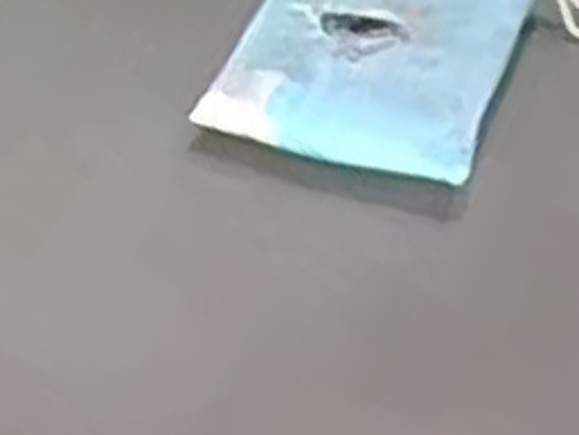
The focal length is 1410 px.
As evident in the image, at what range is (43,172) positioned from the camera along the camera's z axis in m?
0.563

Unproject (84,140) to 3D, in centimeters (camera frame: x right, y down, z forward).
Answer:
(-8.2, -3.1, 57.6)

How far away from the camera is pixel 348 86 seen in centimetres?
59.5

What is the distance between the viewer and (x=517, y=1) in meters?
0.669

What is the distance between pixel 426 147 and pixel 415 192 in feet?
0.067

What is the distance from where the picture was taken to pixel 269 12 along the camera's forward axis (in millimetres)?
627

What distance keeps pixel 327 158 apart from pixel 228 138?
0.141 ft

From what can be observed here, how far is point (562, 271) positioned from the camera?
1.972 ft

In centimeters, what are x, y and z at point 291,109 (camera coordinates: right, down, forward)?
(0.1, -4.5, 59.0)

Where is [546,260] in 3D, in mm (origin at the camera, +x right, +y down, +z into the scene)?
(110, 18, 599)

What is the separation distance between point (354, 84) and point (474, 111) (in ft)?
0.174

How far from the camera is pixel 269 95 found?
0.593 m

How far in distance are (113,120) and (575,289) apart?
20.9 centimetres

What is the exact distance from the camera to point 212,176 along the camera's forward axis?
1.941 feet

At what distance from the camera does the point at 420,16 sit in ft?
2.083

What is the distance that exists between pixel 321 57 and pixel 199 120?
59 mm

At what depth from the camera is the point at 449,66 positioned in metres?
0.610
